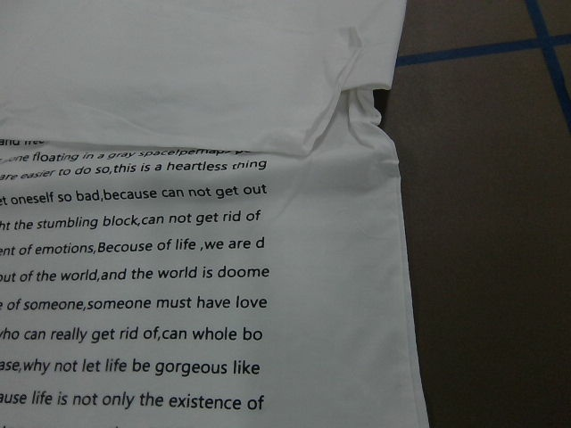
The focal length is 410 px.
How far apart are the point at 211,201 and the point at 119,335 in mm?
121

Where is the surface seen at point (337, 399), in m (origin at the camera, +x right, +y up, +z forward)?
(0.034, -0.125, 0.274)

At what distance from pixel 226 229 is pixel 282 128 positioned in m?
0.10

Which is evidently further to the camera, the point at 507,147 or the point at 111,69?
the point at 111,69

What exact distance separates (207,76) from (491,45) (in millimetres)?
251

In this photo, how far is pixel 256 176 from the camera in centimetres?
33.1

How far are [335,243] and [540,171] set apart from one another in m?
0.16

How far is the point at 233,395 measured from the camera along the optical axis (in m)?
0.28

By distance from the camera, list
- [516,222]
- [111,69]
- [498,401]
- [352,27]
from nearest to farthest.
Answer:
[498,401] < [516,222] < [352,27] < [111,69]

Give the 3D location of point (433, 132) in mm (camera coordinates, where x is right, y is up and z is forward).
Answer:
(118, 65, 333)

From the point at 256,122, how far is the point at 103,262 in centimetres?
17.0

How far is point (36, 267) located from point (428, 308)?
30.6 centimetres

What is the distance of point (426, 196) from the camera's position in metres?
0.32

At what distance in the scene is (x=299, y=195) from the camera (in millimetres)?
329

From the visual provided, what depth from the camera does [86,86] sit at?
395 mm

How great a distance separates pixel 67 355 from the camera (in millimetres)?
304

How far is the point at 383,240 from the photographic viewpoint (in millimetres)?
307

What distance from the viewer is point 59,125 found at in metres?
0.38

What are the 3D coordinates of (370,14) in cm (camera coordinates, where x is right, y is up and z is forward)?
(7.5, 17.7, 36.9)

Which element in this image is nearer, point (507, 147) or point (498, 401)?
point (498, 401)

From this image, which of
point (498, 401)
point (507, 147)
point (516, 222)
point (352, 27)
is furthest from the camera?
point (352, 27)

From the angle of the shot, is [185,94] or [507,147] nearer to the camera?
[507,147]

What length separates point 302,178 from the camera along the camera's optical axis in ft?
1.08
